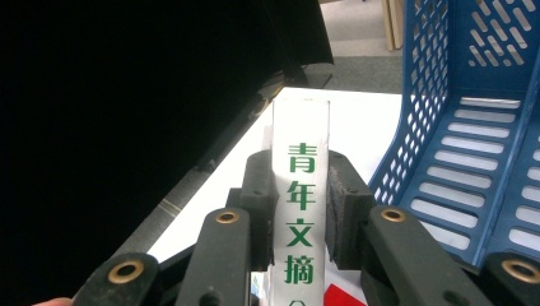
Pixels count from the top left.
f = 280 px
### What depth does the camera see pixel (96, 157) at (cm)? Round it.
Maybe 106 centimeters.

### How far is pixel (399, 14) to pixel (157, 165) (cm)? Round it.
Looks like 149 centimeters.

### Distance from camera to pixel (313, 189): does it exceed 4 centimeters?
Yes

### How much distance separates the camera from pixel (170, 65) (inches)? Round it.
Maybe 47 inches.

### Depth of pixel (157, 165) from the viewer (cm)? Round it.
It's about 127 centimeters away.

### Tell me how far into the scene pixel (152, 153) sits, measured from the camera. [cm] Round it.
124 centimeters or so.

